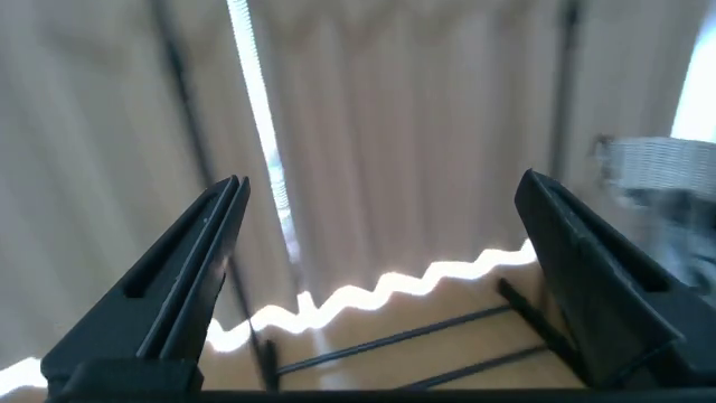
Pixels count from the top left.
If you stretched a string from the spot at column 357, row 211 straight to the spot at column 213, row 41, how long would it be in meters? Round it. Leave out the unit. 0.57
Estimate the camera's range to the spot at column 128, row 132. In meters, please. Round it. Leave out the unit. 0.85
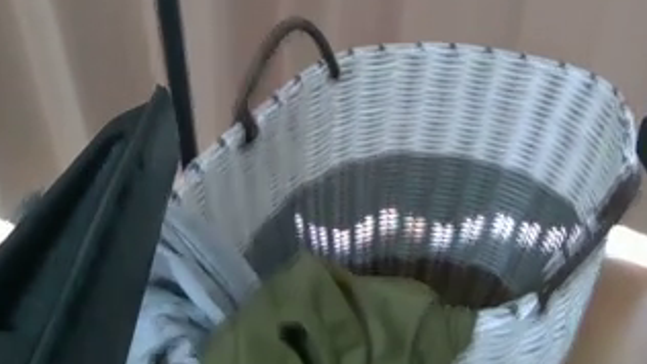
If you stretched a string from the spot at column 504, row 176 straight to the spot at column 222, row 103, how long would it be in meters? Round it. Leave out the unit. 0.46
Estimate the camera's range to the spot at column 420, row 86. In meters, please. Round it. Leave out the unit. 0.75
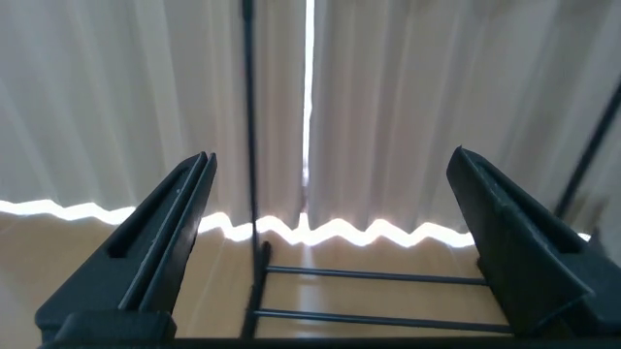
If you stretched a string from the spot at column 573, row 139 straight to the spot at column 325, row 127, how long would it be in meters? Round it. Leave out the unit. 0.77
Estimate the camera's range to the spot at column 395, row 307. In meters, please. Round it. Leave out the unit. 0.97
